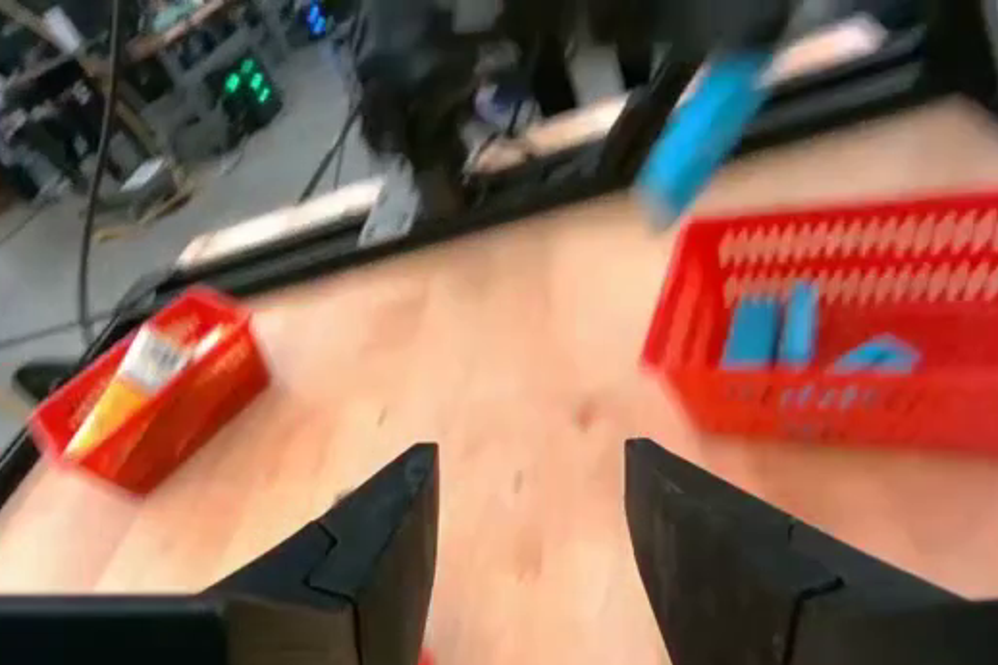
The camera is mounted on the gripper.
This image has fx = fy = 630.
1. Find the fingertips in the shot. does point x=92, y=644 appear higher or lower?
Point x=92, y=644 is lower in the shot.
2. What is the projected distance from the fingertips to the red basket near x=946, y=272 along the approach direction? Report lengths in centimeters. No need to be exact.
About 18 cm along the axis.
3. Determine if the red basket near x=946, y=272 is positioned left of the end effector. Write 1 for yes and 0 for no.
0
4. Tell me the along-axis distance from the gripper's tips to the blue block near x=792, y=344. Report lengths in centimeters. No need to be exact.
18 cm forward.
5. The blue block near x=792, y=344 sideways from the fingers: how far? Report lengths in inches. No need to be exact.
Just about 5 in right.
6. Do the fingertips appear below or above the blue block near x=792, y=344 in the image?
The fingertips appear below the blue block near x=792, y=344 in the image.
